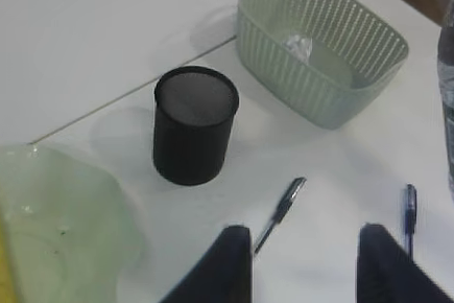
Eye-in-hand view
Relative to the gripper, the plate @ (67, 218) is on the left.
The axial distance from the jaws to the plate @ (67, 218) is 12.7 inches.
